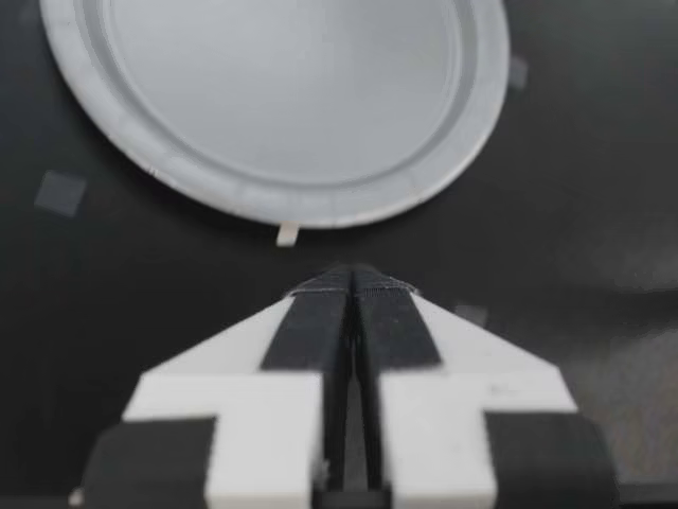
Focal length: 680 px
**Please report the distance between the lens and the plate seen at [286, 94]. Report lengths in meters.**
About 0.369 meters.

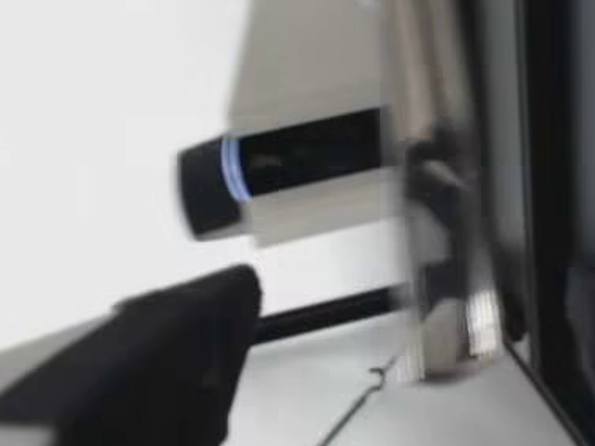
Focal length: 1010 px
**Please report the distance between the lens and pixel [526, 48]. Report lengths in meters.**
About 0.655 meters.

